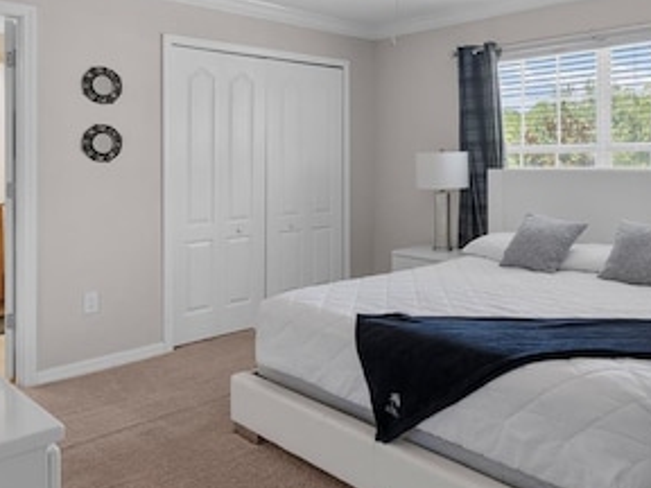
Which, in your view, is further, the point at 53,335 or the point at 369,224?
the point at 369,224

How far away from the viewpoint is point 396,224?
18.4 feet

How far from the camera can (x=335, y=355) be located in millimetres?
2696

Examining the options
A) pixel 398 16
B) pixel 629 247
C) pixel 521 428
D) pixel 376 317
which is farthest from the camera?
pixel 398 16

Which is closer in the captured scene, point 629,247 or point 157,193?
point 629,247

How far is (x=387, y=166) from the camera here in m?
5.67

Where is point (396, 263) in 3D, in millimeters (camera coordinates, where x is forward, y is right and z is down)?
(4928, 575, 136)

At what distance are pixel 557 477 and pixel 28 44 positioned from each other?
12.0ft

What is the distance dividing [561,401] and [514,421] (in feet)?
0.59

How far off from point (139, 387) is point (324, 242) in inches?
80.4

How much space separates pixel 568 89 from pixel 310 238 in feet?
7.98

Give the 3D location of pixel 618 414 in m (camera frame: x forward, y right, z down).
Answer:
(1.76, 0.84, 0.48)

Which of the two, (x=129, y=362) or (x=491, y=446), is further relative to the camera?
(x=129, y=362)

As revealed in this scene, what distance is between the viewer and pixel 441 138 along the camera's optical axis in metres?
5.11

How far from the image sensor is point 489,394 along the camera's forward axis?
6.81 ft

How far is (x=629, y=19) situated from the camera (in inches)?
148

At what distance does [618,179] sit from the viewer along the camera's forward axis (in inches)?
149

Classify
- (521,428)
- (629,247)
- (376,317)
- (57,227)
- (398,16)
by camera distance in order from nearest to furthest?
(521,428) < (376,317) < (629,247) < (57,227) < (398,16)

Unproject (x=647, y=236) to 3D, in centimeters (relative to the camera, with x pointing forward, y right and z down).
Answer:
(321, 173, -4)

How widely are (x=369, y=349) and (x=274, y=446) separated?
91 centimetres

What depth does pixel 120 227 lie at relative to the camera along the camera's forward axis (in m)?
4.43

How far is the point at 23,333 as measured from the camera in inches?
161

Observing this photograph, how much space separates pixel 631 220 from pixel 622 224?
0.35m
